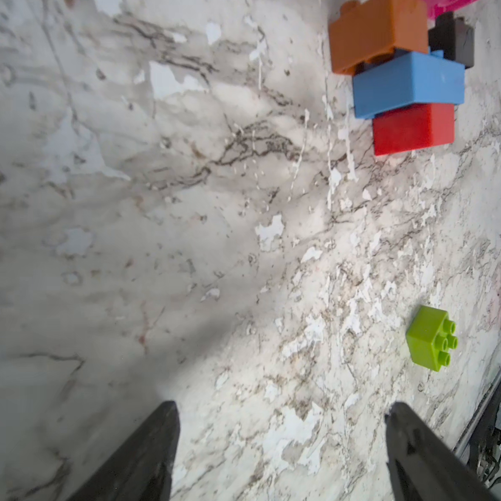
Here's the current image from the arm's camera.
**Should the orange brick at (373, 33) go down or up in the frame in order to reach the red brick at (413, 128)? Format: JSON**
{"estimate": "down"}

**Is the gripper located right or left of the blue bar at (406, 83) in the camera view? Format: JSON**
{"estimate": "left"}

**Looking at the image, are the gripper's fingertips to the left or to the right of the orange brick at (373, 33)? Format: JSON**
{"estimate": "left"}

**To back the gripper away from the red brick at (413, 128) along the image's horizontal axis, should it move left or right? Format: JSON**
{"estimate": "left"}

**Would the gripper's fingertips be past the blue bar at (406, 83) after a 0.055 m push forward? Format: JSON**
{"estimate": false}

